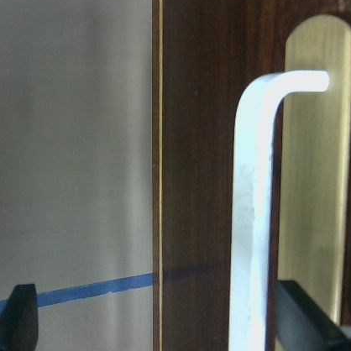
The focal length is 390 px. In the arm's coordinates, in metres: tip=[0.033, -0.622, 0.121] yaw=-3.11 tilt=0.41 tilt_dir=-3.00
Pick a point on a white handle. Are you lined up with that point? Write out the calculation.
White handle: at (253, 216)
Where the gripper would land: (70, 222)
Error right in the image ≈ 0.024 m
Error up in the image ≈ 0.035 m
Image right, in the arm's axes = (cos(yaw), sin(yaw)) = (cos(-3.11), sin(-3.11)) = (-1.000, -0.032)
Image up, in the arm's axes = (-sin(yaw), cos(yaw)) = (0.032, -1.000)
Move = error right × image right + error up × image up = 0.024 × (-1.000, -0.032) + 0.035 × (0.032, -1.000) = (-0.023, -0.036) m
Goal = tip + move = (0.033, -0.622) + (-0.023, -0.036) = (0.010, -0.658) m
Distance to move = √((-0.023)² + (-0.036)²) = 0.043 m
Lined up (within 0.02 m)? 0.043 ≥ 0.02, so no
